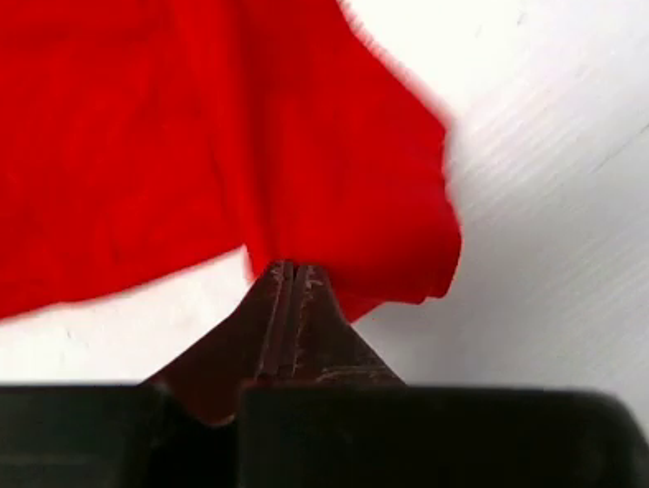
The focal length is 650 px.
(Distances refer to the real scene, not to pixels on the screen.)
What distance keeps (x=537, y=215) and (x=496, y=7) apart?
0.082 metres

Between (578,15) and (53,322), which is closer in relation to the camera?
(578,15)

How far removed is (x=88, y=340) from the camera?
0.276 metres

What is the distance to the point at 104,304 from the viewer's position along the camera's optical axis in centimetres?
27.3

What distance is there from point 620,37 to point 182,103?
0.562 ft

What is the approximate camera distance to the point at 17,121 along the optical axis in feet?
0.856

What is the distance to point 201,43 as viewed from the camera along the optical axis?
24.7 cm

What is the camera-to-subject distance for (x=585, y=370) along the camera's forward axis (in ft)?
0.855

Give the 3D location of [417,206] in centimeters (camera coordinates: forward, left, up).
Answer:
(24.5, -3.5, 1.4)

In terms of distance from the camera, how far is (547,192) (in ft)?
0.824

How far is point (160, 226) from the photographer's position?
0.263 m

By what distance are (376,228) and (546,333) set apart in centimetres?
8.2

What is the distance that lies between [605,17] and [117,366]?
9.48 inches

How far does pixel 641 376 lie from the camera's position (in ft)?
0.850

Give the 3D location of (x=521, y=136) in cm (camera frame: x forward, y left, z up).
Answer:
(24.9, -7.6, 4.2)

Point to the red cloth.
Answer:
(53, 68)

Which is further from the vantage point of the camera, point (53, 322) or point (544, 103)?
point (53, 322)

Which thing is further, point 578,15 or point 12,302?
point 12,302
